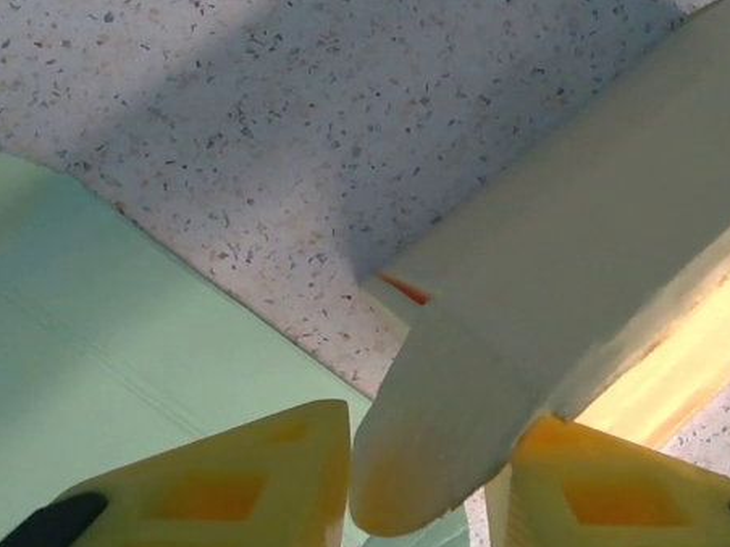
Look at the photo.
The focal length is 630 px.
* **the green sheet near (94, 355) depth along approach from the fingertips:** 3 in.
* **lateral gap from the fingertips to the green sheet:** Left by 4 in.
